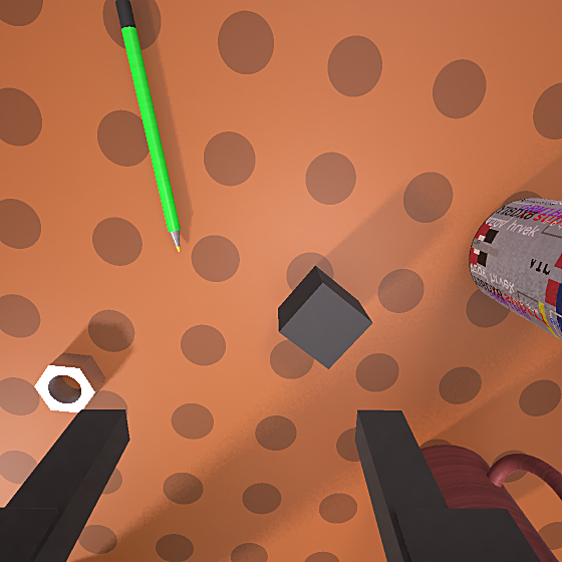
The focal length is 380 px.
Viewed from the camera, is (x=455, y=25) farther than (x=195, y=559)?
No

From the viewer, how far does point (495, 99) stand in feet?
0.701

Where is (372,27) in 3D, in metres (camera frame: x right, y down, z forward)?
(0.049, -0.134, 0.202)

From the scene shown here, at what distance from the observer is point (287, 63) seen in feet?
0.676

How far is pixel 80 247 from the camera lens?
23.2 centimetres

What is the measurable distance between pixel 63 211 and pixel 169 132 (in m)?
0.078

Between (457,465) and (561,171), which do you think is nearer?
(561,171)

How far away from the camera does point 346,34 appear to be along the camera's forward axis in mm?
203

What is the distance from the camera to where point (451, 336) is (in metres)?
0.255

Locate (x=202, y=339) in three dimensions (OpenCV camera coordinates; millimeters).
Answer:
(-52, 39, 252)

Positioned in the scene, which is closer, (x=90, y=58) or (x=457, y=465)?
(x=90, y=58)

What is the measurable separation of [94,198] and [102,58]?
74mm

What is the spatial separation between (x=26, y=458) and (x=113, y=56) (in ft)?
0.897

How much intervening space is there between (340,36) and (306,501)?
1.021 ft

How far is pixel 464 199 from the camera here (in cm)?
22.9

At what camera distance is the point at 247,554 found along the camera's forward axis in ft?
1.005

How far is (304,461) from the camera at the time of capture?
28.1 centimetres

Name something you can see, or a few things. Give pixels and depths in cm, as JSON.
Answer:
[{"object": "pen", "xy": [149, 116], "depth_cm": 20.6}, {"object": "cube", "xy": [322, 318], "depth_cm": 20.9}, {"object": "nut", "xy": [64, 392], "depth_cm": 25.2}]
